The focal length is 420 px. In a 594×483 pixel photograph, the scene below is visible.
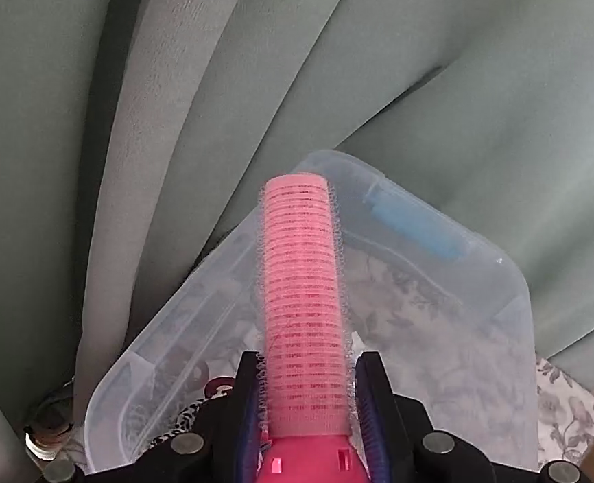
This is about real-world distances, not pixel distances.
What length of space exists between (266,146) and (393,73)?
0.448 ft

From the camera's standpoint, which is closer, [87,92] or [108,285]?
[87,92]

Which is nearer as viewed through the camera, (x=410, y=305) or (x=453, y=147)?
(x=453, y=147)

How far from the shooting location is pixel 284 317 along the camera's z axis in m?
0.12

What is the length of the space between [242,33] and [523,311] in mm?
282

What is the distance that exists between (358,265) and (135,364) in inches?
15.18

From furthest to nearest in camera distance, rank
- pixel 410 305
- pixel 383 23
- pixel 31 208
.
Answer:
1. pixel 410 305
2. pixel 383 23
3. pixel 31 208

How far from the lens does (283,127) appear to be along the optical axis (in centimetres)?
37.9

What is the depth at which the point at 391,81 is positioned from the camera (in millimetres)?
360

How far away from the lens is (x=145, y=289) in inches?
15.16

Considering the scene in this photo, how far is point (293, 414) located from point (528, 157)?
36.0 centimetres

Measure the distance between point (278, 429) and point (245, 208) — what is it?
349mm

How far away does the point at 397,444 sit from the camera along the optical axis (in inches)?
3.16

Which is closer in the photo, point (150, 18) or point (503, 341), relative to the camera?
point (150, 18)

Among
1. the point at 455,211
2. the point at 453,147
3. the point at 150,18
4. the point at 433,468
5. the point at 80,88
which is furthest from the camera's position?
the point at 455,211

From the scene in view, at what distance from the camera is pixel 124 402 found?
136 millimetres

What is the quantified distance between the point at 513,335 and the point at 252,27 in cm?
28.1

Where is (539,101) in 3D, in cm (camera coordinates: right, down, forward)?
(21.4, -12.6, 31.5)

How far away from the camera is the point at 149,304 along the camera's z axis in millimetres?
406

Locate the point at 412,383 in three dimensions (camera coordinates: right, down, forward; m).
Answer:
(0.119, 0.147, 0.406)

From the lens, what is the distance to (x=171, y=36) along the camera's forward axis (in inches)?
7.19

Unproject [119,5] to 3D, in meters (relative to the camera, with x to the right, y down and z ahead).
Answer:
(-0.107, -0.142, 0.208)

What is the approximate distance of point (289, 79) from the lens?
328mm
